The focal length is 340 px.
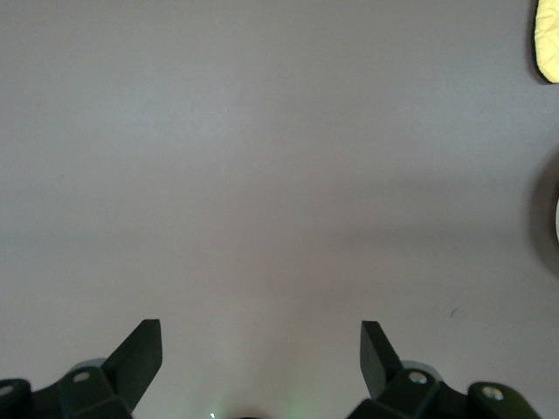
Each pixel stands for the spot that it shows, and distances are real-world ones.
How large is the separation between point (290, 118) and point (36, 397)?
0.518m

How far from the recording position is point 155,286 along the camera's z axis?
0.639 metres

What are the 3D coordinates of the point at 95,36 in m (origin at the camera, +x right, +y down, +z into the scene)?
(-0.308, -0.292, 0.553)

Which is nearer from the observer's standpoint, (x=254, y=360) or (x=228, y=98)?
(x=228, y=98)

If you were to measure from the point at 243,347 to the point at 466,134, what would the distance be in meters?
0.557

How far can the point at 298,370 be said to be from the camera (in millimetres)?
661

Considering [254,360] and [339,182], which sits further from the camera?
[254,360]

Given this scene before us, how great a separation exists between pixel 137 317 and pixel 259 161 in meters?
0.385

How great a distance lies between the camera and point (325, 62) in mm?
546

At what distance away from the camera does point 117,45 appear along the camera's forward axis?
555 millimetres

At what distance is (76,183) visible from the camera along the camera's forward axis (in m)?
0.605

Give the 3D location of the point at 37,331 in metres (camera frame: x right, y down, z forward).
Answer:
(-0.489, 0.236, 0.669)

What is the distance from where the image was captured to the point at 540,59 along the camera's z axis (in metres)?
0.516

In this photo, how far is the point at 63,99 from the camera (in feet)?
1.890

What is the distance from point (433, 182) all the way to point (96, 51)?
0.609 m

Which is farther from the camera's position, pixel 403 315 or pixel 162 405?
pixel 162 405

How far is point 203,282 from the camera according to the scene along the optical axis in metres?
0.633

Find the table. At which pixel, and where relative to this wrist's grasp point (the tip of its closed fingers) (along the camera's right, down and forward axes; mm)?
(262, 346), offset (-28, 195, 489)
